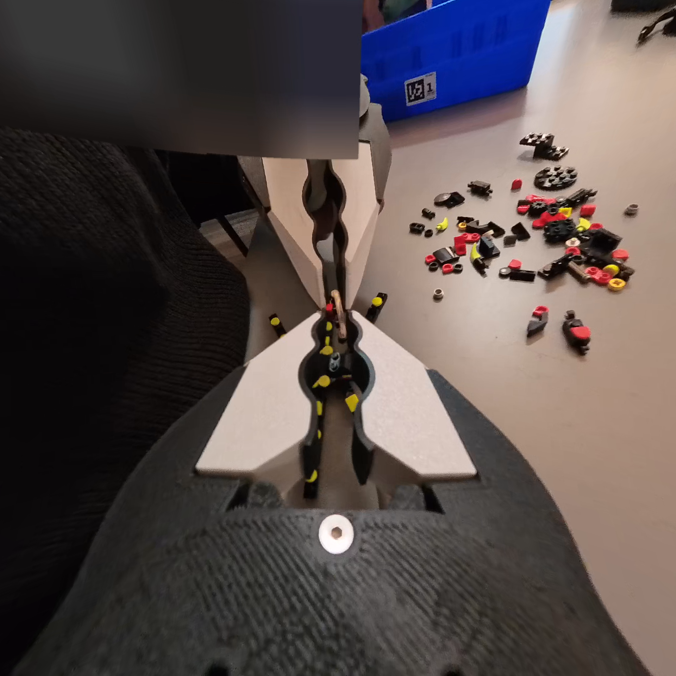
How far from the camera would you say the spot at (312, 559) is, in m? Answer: about 0.047 meters
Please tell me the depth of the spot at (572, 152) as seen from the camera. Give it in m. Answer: about 0.272 meters
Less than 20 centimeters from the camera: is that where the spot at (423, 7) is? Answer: no
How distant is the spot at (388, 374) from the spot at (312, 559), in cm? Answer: about 5.6 centimeters
